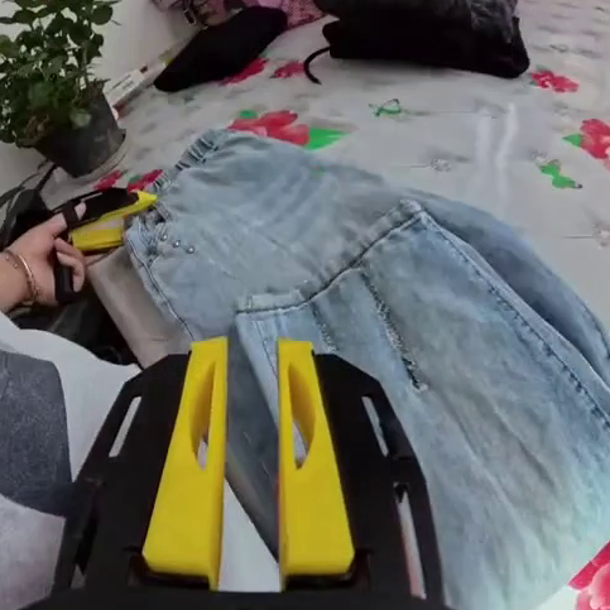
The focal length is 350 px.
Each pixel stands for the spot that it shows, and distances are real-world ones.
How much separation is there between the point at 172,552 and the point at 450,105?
597mm

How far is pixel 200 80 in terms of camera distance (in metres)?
0.829

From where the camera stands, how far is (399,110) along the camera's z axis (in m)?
0.500

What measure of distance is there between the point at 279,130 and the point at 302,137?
5.8 cm

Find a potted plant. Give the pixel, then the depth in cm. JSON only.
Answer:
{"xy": [46, 71], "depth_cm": 47.2}

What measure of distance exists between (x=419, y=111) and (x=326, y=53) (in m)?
0.360

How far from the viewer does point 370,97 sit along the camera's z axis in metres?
0.542

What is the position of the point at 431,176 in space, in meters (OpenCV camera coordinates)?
(0.152, -0.153, 0.406)

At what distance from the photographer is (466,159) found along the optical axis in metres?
0.406

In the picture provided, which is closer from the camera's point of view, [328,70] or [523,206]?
[523,206]

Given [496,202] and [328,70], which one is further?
[328,70]

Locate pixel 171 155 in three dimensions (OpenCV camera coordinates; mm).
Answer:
(-256, -309, 655)

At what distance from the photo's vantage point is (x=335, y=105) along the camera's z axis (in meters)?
0.559

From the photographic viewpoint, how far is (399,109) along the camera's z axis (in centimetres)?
50.1

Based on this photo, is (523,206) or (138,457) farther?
(523,206)

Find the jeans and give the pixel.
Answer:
[404, 302]

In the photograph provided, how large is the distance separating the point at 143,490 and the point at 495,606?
0.845ft

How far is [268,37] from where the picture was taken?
0.839 m

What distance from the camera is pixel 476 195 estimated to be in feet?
1.217
